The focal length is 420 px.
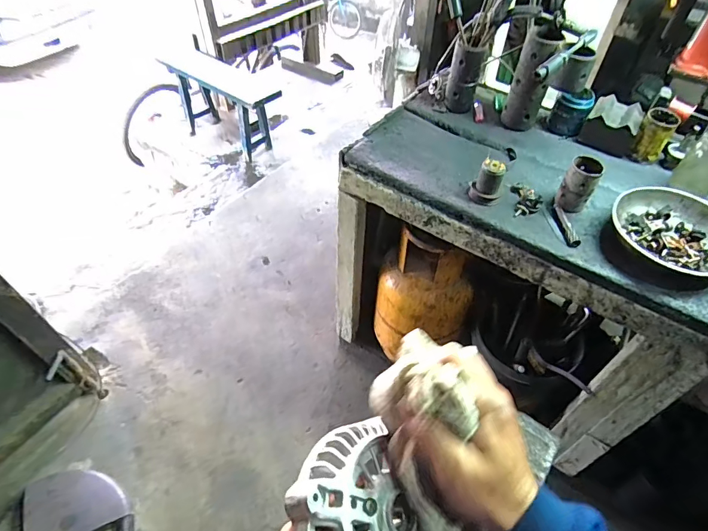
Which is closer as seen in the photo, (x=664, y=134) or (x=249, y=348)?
(x=664, y=134)

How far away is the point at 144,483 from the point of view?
4.287 feet

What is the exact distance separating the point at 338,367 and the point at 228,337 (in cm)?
45.3

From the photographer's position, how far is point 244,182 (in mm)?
2630

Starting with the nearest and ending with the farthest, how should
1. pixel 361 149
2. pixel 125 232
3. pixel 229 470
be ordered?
pixel 361 149
pixel 229 470
pixel 125 232

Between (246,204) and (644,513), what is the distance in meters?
1.983

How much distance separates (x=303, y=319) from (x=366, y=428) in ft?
4.553

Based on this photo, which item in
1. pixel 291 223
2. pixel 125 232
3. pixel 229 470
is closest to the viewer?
pixel 229 470

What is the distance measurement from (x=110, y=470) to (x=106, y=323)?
0.553 metres

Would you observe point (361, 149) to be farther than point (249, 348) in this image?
No

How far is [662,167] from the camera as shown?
3.277 feet

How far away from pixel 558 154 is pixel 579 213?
19.1cm

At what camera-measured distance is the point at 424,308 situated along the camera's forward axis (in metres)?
1.175

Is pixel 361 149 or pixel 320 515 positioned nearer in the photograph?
pixel 320 515

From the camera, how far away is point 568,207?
35.55 inches

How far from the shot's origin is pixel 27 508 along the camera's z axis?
122.7cm

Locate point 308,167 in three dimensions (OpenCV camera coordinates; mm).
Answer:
(-240, -537, 2348)

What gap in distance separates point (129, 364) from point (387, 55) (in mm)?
2018

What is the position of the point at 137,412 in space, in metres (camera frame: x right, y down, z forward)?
(-0.706, 0.483, 1.460)

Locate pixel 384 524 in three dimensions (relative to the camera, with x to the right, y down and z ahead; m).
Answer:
(0.022, 0.182, 0.295)

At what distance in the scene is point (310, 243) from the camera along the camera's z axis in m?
1.956

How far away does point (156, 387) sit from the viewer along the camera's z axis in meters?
1.516

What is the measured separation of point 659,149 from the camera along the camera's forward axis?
38.26 inches
